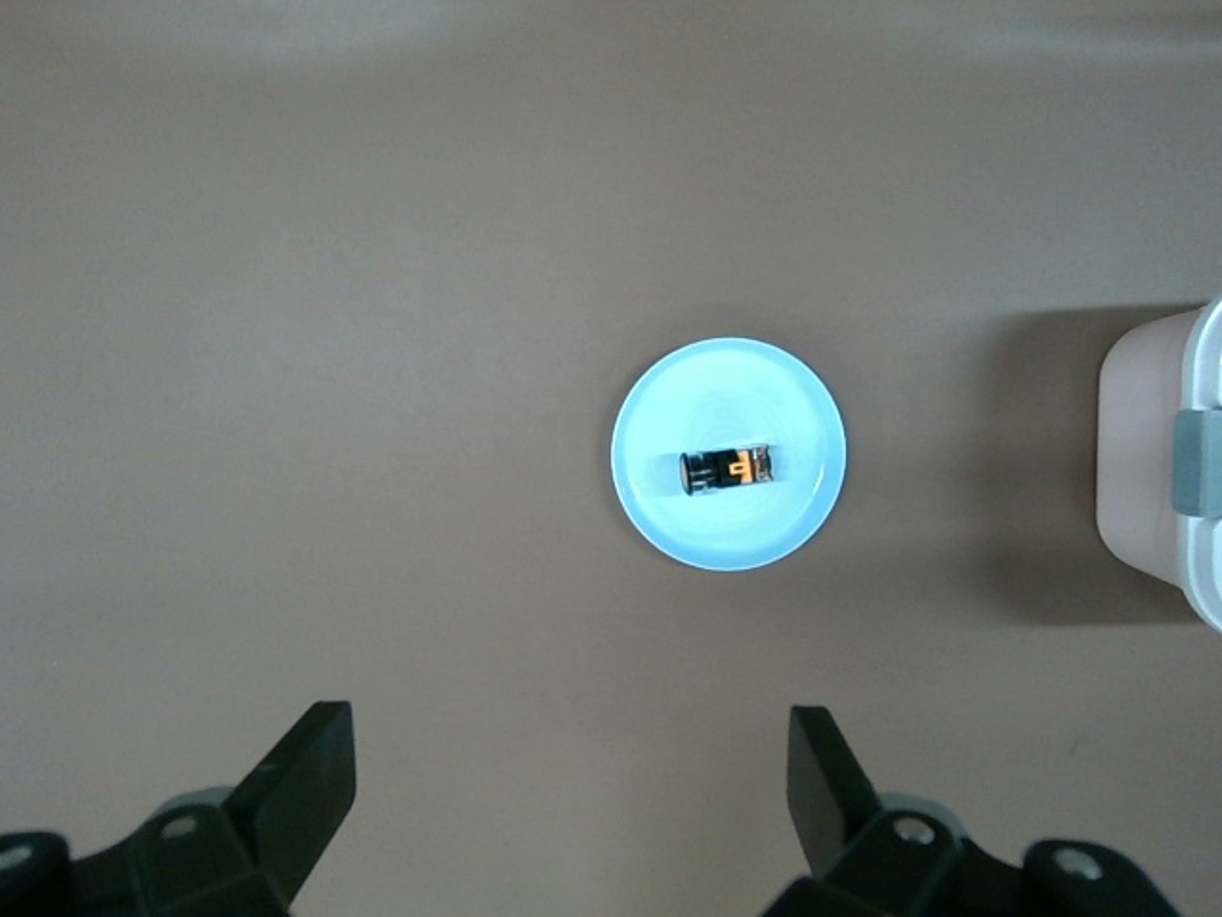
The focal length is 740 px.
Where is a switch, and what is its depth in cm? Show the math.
Pixel: (726, 469)
Edges: (681, 474), (770, 465)
Size in pixels = √((770 - 681)² + (474 - 465)²) = 89 px
True size ≈ 7.0 cm
Depth = focal length × true size / size in pixels = 740 × 7.0 / 89 = 58.2 cm
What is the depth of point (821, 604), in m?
0.616
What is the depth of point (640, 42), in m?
0.583
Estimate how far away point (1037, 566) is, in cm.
60.7
